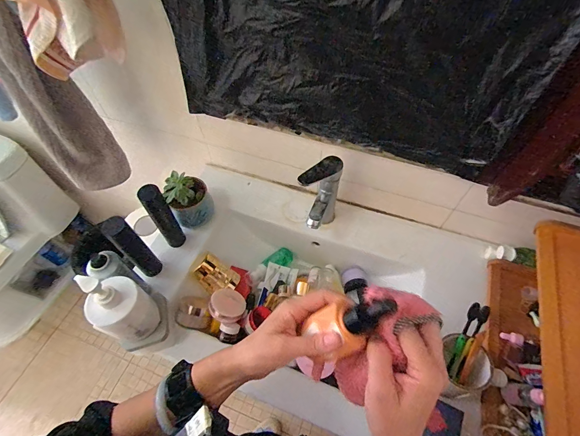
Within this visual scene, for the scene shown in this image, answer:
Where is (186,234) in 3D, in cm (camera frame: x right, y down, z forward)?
(-23.6, 3.8, 70.2)

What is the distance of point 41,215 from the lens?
1141mm

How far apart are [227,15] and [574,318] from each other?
67.8 centimetres

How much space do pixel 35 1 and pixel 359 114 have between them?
484 millimetres

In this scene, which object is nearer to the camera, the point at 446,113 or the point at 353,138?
the point at 446,113

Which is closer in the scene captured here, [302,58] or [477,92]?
[477,92]

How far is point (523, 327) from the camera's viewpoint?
562 millimetres

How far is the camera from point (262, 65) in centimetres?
52.8

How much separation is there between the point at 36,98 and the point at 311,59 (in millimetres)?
491

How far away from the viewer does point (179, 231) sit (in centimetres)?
68.7

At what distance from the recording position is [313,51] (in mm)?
479

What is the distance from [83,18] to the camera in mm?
410

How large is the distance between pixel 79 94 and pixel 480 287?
0.875 metres

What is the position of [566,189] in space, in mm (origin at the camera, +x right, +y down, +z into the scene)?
(360, -37, 401)

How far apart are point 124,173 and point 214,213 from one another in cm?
25.8

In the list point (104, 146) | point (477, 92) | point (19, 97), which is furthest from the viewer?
point (104, 146)

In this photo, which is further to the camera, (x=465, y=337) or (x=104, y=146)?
(x=104, y=146)

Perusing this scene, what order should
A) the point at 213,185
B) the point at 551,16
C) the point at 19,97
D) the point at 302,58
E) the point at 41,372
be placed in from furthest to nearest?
the point at 41,372 > the point at 213,185 > the point at 19,97 > the point at 302,58 > the point at 551,16

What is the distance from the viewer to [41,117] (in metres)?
0.577

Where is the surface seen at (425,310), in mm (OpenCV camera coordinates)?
(128, 87, 291)

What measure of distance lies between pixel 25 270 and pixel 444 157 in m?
1.507

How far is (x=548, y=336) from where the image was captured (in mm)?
428

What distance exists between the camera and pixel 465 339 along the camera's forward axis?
0.504 meters
